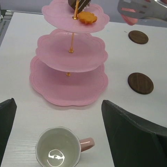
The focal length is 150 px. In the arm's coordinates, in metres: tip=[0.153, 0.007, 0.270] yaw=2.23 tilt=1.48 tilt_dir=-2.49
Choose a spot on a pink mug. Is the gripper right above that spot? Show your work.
Pink mug: at (60, 151)
Going straight down, the gripper lands at: (54, 150)
Gap right in the picture ≈ 0.015 m
Gap up in the picture ≈ 0.000 m
Picture right, in the arm's axes = (cos(yaw), sin(yaw)) = (cos(2.23), sin(2.23)) = (-0.612, 0.790)
Picture up, in the arm's axes = (-sin(yaw), cos(yaw)) = (-0.790, -0.612)
Move = gap right · picture right + gap up · picture up = 0.015 · (-0.612, 0.790) + 0.000 · (-0.790, -0.612) = (-0.009, 0.012) m
Target = tip + move = (0.153, 0.007) + (-0.009, 0.012) = (0.144, 0.019) m
Length of the move = √((-0.009)² + 0.012²) = 0.015 m
Lined up (within 0.02 m)? 0.015 < 0.02, so yes
